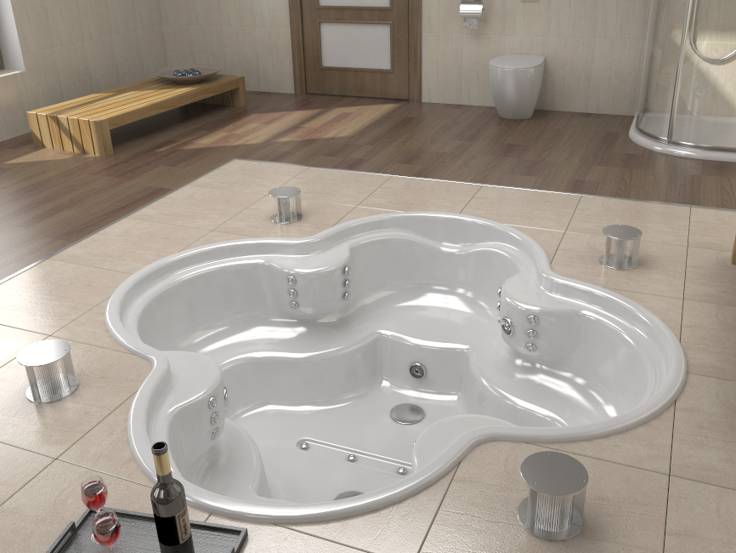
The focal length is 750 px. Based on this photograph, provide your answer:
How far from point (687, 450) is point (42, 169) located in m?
3.76

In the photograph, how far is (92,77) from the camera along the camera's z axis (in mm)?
5589

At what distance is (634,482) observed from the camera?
73.4 inches

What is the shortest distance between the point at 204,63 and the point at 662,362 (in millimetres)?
4884

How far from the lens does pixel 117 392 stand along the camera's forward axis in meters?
2.28

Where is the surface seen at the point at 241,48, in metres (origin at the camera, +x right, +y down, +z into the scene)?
(-1.02, -1.84, 6.02)

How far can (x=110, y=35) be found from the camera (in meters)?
5.69

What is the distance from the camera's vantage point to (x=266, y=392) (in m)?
3.26

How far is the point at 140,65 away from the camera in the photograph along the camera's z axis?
19.9 feet

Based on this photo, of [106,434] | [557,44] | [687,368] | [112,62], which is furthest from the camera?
[112,62]

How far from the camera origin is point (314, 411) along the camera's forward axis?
3.24 m

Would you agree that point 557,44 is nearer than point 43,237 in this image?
No

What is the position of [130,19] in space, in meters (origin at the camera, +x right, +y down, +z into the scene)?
(-1.86, -2.01, 5.87)

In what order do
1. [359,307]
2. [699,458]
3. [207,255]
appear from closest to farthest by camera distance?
1. [699,458]
2. [207,255]
3. [359,307]

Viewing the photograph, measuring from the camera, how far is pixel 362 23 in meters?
5.56

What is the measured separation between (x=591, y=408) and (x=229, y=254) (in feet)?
5.25

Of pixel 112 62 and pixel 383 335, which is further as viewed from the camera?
pixel 112 62

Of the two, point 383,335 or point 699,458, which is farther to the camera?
point 383,335

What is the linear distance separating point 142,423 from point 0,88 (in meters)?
3.64

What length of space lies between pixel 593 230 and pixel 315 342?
4.31 ft

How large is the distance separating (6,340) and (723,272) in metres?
2.63

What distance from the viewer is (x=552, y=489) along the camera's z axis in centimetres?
166

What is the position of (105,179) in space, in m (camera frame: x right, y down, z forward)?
(-1.44, -0.53, 4.14)
